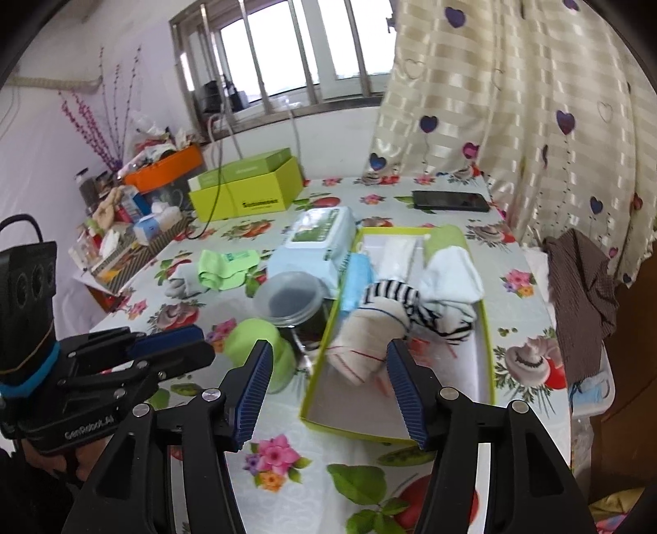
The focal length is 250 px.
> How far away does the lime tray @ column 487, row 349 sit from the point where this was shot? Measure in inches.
7.5 inches
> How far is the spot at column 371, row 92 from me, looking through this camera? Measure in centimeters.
49.8 centimeters
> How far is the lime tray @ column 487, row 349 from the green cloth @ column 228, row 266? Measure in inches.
15.4 inches
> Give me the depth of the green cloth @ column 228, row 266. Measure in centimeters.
40.8 centimeters
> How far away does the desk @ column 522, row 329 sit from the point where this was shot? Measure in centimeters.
21.9 centimeters
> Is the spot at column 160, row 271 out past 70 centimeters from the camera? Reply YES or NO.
NO
